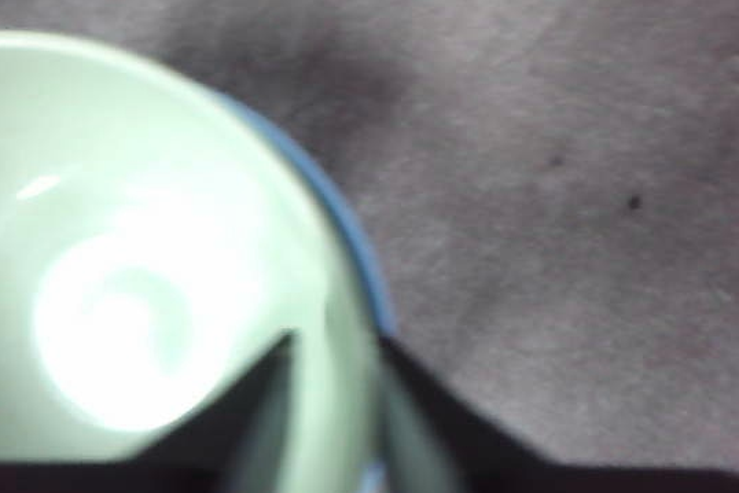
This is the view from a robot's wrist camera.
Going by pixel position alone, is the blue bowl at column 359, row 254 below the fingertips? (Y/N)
N.
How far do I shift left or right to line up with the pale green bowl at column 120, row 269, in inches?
It comes to 2.5 in to the left.
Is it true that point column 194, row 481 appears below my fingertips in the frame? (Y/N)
Y.
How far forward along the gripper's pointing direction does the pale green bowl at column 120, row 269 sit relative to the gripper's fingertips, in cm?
4.9 cm from the fingertips.
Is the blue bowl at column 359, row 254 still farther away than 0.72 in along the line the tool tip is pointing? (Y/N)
N
